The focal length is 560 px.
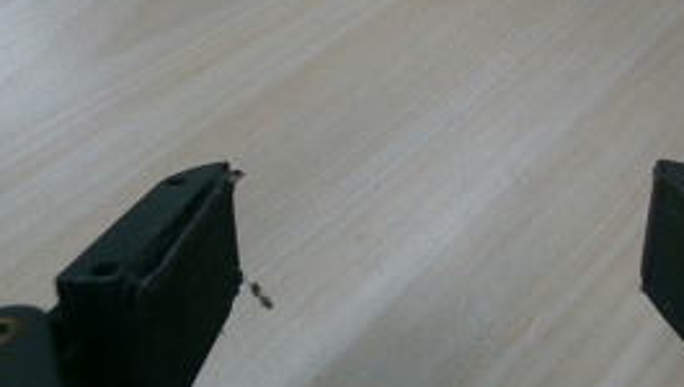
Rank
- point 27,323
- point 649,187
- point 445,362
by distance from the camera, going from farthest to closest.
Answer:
point 649,187, point 445,362, point 27,323

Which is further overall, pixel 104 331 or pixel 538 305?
pixel 538 305

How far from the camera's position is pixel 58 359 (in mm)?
65

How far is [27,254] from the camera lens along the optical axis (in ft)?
0.522

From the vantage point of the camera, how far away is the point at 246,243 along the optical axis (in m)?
0.157

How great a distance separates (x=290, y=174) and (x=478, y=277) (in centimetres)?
6.2

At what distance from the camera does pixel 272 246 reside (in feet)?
0.512

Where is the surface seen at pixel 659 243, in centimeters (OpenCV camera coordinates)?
(4.4, 0.7, 7.4)

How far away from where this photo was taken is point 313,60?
0.191 m

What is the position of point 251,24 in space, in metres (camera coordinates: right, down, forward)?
(-0.032, -0.061, 0.202)

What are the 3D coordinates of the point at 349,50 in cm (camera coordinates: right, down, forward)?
(0.3, -5.0, 19.3)

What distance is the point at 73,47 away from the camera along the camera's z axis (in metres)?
0.200

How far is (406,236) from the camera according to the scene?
15.5 cm

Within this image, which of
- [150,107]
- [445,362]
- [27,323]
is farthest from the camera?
[150,107]

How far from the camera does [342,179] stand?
16.6 centimetres

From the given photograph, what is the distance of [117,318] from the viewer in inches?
2.72

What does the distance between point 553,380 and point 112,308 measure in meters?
0.105

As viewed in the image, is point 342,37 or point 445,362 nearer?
point 445,362

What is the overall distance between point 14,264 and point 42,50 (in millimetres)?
82

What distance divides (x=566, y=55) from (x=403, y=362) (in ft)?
0.393

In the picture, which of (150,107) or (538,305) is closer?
(538,305)

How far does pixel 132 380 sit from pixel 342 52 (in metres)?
0.143

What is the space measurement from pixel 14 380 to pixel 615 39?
0.650ft
